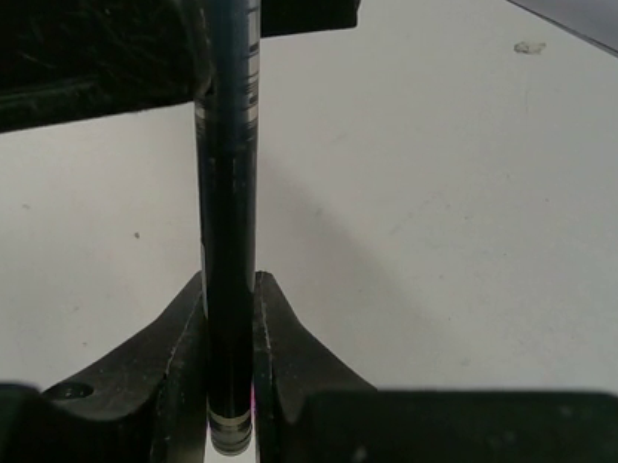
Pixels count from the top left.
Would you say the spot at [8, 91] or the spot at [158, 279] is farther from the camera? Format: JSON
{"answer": "spot at [158, 279]"}
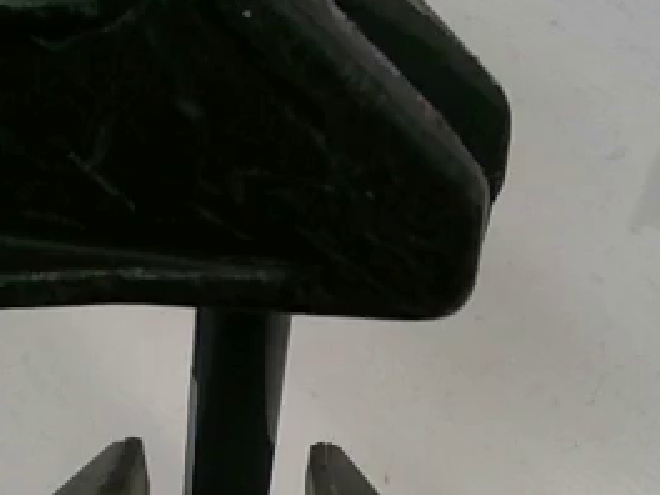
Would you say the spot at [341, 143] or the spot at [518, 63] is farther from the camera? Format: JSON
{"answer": "spot at [518, 63]"}
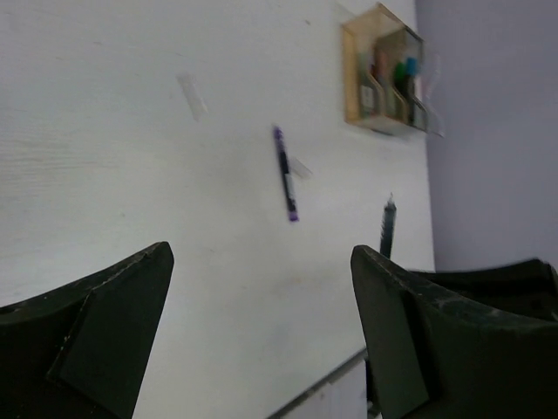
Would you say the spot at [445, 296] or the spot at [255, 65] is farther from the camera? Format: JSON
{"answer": "spot at [255, 65]"}
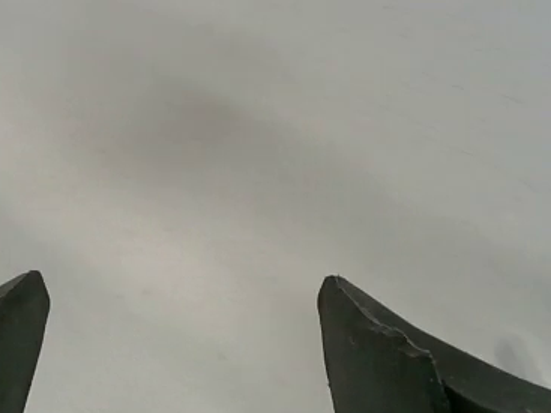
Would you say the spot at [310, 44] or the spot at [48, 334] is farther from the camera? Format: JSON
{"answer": "spot at [310, 44]"}
